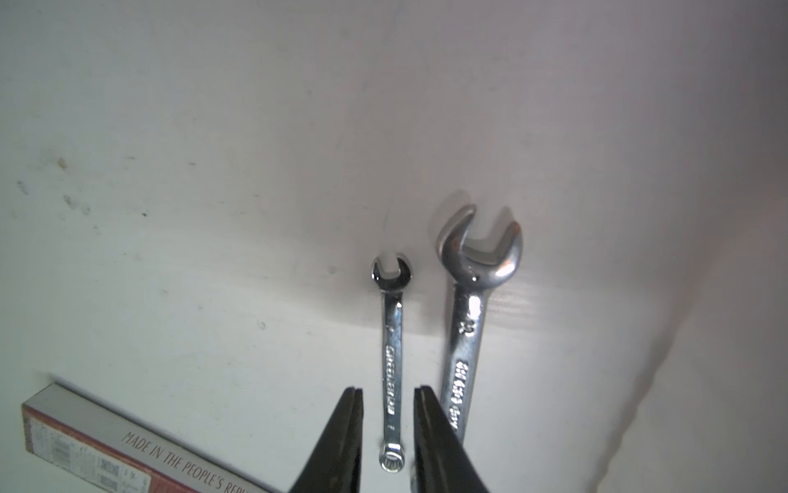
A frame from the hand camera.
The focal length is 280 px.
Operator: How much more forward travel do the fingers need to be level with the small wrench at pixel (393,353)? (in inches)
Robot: 0.9 inches.
